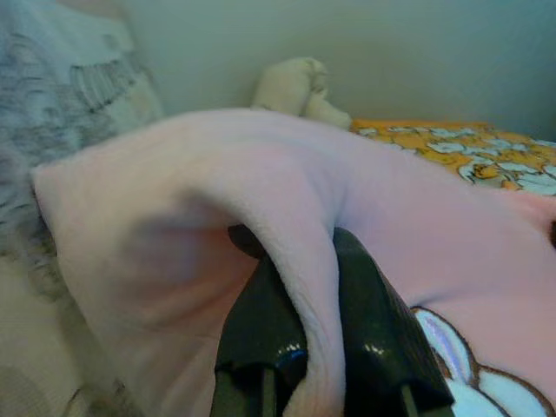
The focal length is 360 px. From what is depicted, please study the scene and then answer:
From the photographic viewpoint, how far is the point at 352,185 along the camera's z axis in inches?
4.41

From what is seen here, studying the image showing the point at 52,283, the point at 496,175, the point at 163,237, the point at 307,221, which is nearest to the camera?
the point at 307,221

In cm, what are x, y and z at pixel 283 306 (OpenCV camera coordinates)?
(0.1, 1.6, 6.0)

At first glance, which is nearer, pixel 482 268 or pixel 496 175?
pixel 482 268

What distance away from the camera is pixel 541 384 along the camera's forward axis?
0.296 ft

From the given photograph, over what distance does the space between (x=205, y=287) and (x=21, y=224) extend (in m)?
0.203

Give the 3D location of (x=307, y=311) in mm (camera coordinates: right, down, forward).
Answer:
(4, 16, 58)

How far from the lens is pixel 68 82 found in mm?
401

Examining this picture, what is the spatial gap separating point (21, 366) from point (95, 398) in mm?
47

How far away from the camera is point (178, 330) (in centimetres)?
11.8

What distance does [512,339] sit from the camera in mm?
99

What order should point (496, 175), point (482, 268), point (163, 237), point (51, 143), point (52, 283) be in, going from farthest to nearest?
point (496, 175)
point (51, 143)
point (52, 283)
point (482, 268)
point (163, 237)

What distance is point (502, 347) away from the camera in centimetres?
9.6

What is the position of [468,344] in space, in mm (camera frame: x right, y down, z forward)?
(50, 36, 94)

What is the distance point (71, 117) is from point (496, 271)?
1.353 ft

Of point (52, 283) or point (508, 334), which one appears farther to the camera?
point (52, 283)

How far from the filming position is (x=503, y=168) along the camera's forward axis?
115.0cm

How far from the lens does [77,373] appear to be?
0.743 ft

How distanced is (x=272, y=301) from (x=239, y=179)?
0.084 feet

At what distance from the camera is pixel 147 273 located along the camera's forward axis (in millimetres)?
111

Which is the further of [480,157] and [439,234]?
[480,157]

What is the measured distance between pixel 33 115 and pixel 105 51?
439 mm

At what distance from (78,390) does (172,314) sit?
0.160 metres
